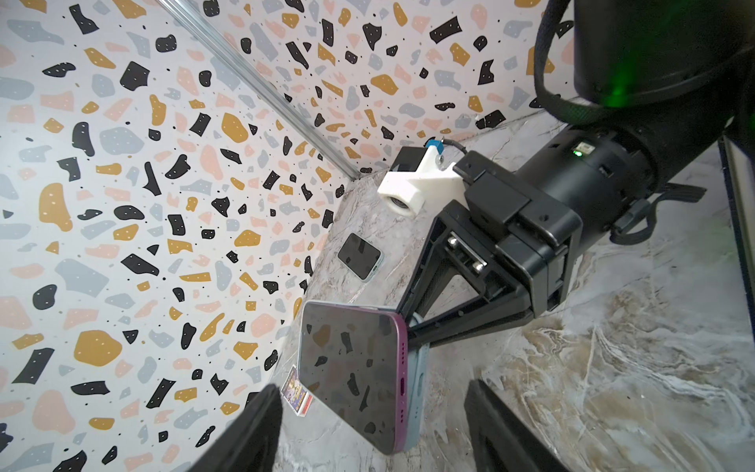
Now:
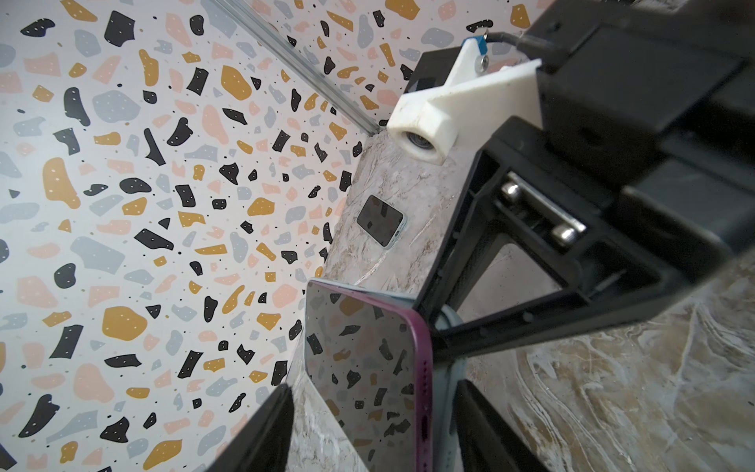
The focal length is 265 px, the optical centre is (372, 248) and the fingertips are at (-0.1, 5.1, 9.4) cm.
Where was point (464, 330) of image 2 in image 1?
[426, 324]
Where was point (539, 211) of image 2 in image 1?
[467, 254]
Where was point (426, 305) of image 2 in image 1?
[403, 312]
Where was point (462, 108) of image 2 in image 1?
[427, 186]
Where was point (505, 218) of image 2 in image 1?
[450, 257]
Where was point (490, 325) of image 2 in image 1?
[441, 320]
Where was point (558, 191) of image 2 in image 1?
[475, 244]
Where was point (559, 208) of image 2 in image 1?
[475, 253]
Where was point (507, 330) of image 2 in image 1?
[450, 322]
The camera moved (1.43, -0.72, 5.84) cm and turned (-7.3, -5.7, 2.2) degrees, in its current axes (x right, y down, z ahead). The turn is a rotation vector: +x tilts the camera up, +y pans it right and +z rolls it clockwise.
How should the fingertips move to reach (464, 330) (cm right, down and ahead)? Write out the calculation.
In image 1: (426, 324)
Lens distortion: small
Corrected for the turn = (426, 324) rotated by (7.3, 5.7, -2.2) degrees = (454, 287)
Parallax in y = 287 - 330 = -43 px
Pixels from centre = 287 - 248 = 39 px
Depth = (focal length * move down - pixels from centre * move ahead) / parallax = (265 * (-0.72) - 39 * 5.84) / (-43) = (-190.8 - 227.76) / (-43) = -418.56 / (-43) = 9.7 cm
Right of the camera ≈ 3.4 cm
Down from the camera ≈ 2.8 cm
From the fingertips = (right, down, depth) - fingertips = (3.4, 2.8, 9.7) - (-0.1, 5.1, 9.4) = (3.5, -2.3, 0.3) cm
Between the fingers? no
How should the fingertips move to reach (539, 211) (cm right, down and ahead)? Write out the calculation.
In image 1: (467, 254)
Lens distortion: small
Corrected for the turn = (467, 254) rotated by (7.3, 5.7, -2.2) degrees = (498, 215)
Parallax in x = 498 - 539 = -41 px
Pixels from centre = 498 - 372 = 126 px
Depth = (focal length * move right - pixels from centre * move ahead) / parallax = (265 * 1.43 - 126 * 5.84) / (-41) = (378.95 - 735.84) / (-41) = -356.89 / (-41) = 8.7 cm
Right of the camera = (x - centre x) * depth / focal length = (539 - 372) * 8.7 / 265 = 5.5 cm
Down from the camera = (y - centre y) * depth / focal length = (211 - 248) * 8.7 / 265 = -1.2 cm
From the fingertips = (right, down, depth) - fingertips = (5.5, -1.2, 8.7) - (-0.1, 5.1, 9.4) = (5.6, -6.3, -0.7) cm
Between the fingers? no
